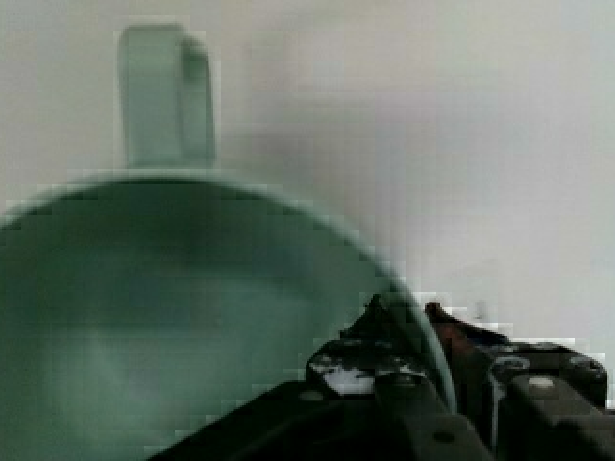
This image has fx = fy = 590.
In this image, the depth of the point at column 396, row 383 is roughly 11.3 centimeters.
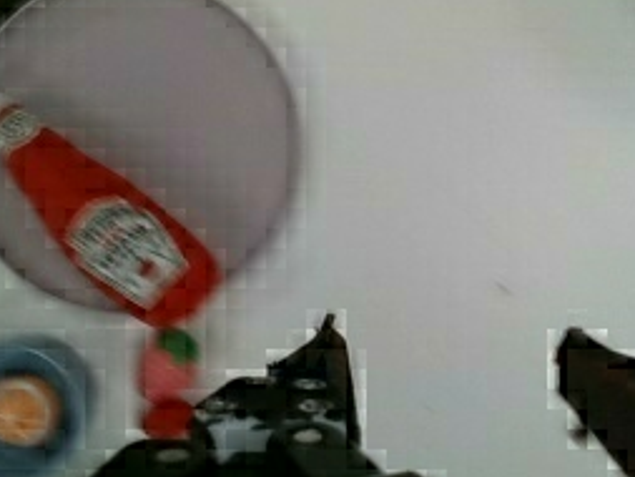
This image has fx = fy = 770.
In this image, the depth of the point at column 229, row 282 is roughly 57.2 centimeters.
